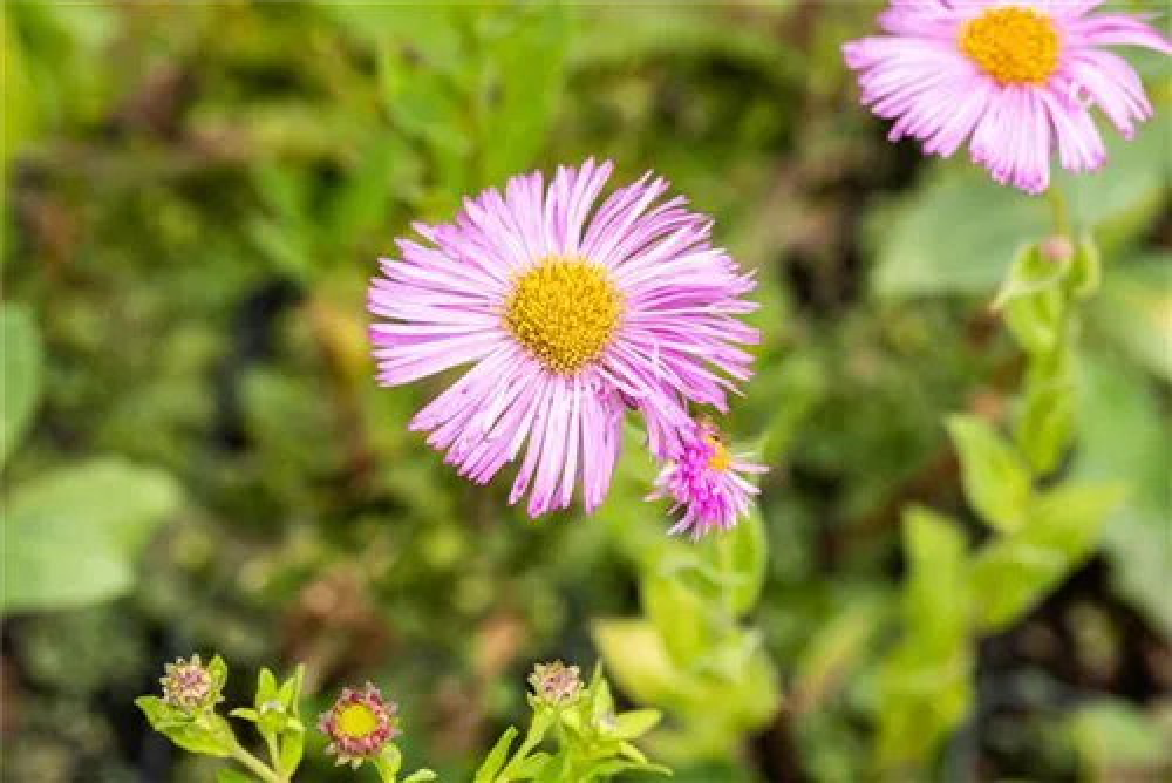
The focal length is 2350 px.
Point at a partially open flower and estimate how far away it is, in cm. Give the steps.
Location: (706, 484)
Endpoints: (697, 538), (711, 423)
Span in the image = √((711 − 697)² + (538 − 423)²) = 116 px
True span ≈ 1.2 cm
Depth = focal length × true span / span in the image = 2350 × 1.2 / 116 = 24.3 cm
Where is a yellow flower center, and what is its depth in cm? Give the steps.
Location: (563, 312)
Endpoints: (526, 345), (605, 275)
Span in the image = √((605 − 526)² + (345 − 275)²) = 106 px
True span ≈ 1.1 cm
Depth = focal length × true span / span in the image = 2350 × 1.1 / 106 = 24.4 cm
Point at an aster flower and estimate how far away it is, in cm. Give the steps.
Location: (561, 329)
Endpoints: (378, 362), (748, 287)
Span in the image = √((748 − 378)² + (362 − 287)²) = 378 px
True span ≈ 4.0 cm
Depth = focal length × true span / span in the image = 2350 × 4.0 / 378 = 24.9 cm
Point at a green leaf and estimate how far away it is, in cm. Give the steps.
Location: (927, 645)
Endpoints: (912, 760), (943, 516)
Span in the image = √((943 − 912)² + (760 − 516)²) = 246 px
True span ≈ 3.5 cm
Depth = focal length × true span / span in the image = 2350 × 3.5 / 246 = 33.4 cm
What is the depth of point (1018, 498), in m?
0.310
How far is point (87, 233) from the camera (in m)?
0.415
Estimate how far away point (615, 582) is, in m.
0.383
